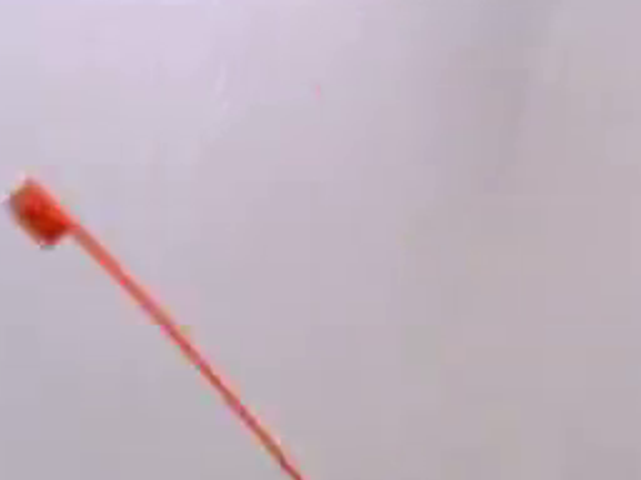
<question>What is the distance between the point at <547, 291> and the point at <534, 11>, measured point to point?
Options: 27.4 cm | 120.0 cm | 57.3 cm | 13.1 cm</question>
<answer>27.4 cm</answer>
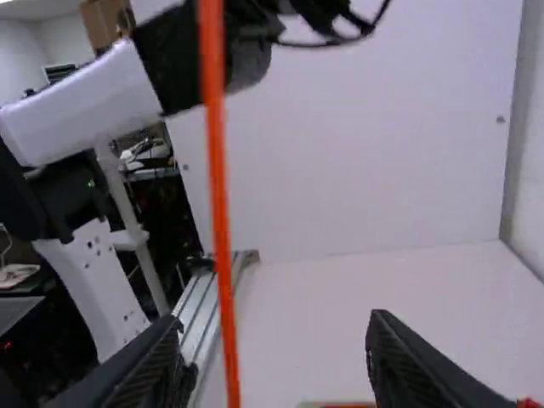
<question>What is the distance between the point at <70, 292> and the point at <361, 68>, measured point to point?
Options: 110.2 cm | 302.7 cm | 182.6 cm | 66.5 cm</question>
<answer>66.5 cm</answer>
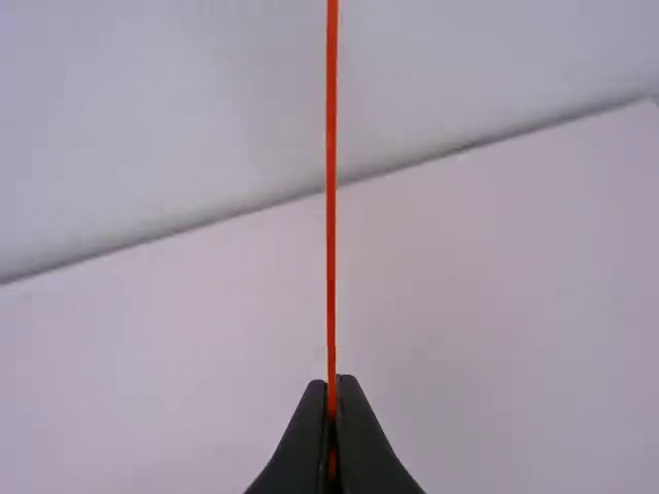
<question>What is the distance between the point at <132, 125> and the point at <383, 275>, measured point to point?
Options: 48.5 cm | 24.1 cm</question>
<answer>24.1 cm</answer>
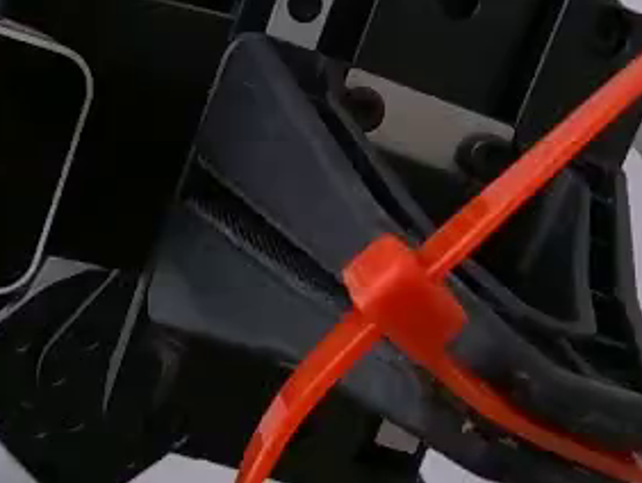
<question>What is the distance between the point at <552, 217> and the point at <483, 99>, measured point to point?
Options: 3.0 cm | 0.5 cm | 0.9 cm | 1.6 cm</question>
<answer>3.0 cm</answer>
